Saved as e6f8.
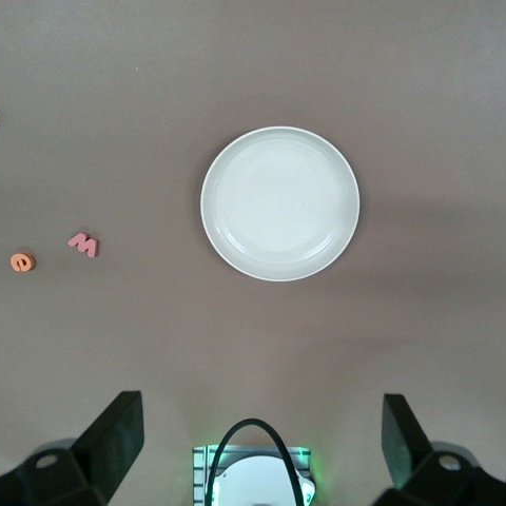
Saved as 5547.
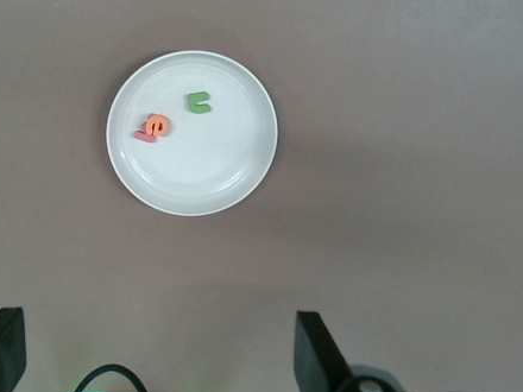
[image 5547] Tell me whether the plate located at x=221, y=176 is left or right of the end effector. Right.
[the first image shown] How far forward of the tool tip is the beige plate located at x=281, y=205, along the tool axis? ~37.7 centimeters.
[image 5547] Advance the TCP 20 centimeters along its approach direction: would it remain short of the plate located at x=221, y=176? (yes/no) Yes.
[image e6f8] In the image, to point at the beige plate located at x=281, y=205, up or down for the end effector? Up.
